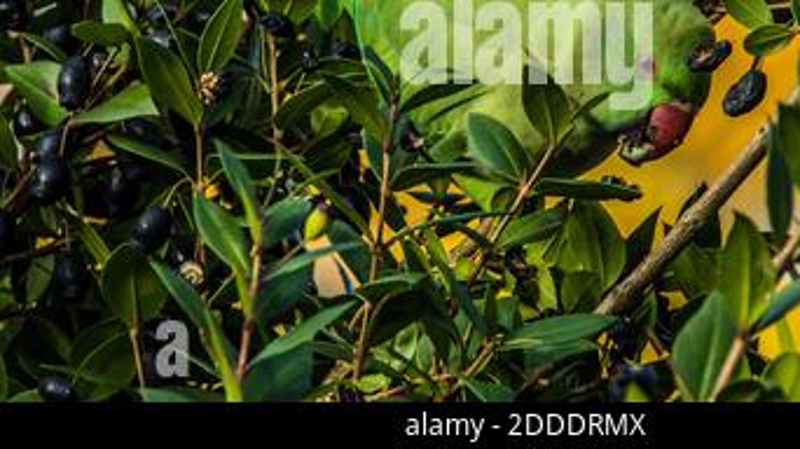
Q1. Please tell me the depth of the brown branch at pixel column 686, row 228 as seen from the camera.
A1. The estimated depth of the brown branch at pixel column 686, row 228 from the camera is 722 millimeters.

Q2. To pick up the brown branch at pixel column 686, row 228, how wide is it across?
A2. The brown branch at pixel column 686, row 228 is approximately 6 millimeters in width.

